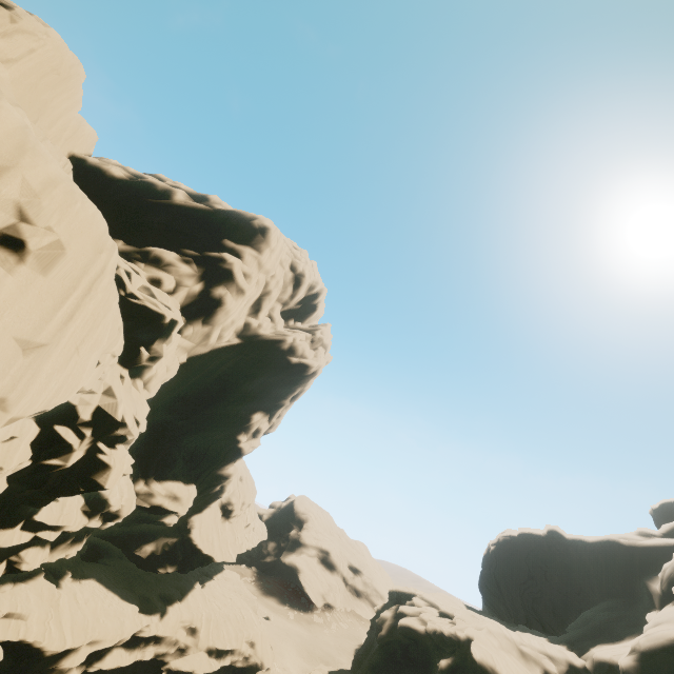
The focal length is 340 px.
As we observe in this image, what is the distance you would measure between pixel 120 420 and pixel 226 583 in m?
53.8

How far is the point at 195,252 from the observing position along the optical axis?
26047 millimetres

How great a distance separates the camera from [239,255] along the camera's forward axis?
92.8ft

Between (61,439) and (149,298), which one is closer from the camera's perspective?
(61,439)

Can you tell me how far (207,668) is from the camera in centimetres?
3453

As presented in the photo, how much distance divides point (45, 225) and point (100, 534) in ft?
130

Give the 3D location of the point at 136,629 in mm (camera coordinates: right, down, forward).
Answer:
(-17822, 25961, 29938)

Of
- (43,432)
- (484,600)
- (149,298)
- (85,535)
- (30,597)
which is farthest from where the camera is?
(484,600)

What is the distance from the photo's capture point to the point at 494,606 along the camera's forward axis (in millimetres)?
48344

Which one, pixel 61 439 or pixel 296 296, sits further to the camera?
pixel 296 296

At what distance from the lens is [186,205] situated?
2705 cm

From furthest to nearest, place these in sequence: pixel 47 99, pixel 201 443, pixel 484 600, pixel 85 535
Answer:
pixel 484 600 → pixel 201 443 → pixel 85 535 → pixel 47 99

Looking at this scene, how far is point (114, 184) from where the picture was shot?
2567cm

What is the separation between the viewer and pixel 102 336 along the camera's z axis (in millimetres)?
12234

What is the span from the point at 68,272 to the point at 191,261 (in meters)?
14.5

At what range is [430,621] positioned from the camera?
32406mm

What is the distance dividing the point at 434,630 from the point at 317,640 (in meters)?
47.1

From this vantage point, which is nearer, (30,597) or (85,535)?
(30,597)

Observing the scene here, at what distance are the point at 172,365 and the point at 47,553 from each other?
14208 mm

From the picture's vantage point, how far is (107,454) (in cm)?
1745

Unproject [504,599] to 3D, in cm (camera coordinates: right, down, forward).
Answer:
(2313, 3618, 4641)

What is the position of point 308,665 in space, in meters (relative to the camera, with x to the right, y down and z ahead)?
(-4.79, 54.30, 55.78)

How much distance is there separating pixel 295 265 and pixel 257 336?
8866 millimetres
